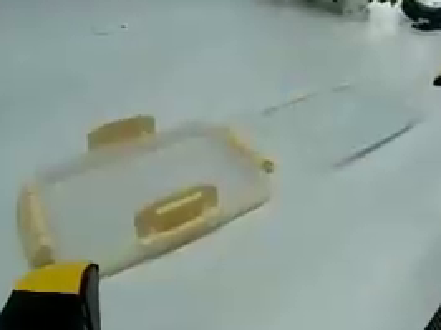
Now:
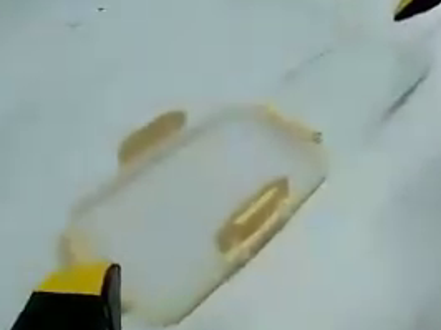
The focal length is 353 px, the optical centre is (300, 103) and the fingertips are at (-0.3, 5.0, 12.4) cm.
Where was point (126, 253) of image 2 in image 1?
[69, 222]
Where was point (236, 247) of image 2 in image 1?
[154, 235]
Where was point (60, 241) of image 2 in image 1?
[22, 194]
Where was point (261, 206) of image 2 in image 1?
[183, 204]
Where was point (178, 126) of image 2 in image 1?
[147, 130]
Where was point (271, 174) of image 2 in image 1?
[200, 181]
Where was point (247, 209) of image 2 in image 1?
[170, 203]
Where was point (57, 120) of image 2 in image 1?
[52, 105]
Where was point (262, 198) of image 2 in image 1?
[188, 197]
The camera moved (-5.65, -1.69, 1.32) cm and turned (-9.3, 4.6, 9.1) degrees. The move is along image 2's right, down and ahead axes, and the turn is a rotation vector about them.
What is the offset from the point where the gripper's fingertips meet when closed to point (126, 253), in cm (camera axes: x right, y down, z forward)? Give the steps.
Same point in image 1: (69, 222)
Lens distortion: too large to triangulate
Depth ≈ 17.9 cm
Right of the camera ≈ -10.4 cm
Down from the camera ≈ 9.0 cm
From the fingertips = (right, down, depth) - fingertips = (-10.4, 9.0, 17.9) - (-0.3, 5.0, 12.4) = (-10.1, 4.0, 5.5) cm
Would closing now pinch that exact spot? no
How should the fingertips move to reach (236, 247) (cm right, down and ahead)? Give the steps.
Same point in image 1: (154, 235)
Lens distortion: too large to triangulate
Depth ≈ 17.8 cm
Right of the camera ≈ -3.5 cm
Down from the camera ≈ 7.9 cm
From the fingertips = (right, down, depth) - fingertips = (-3.5, 7.9, 17.8) - (-0.3, 5.0, 12.4) = (-3.2, 2.9, 5.4) cm
Would closing now pinch that exact spot? no
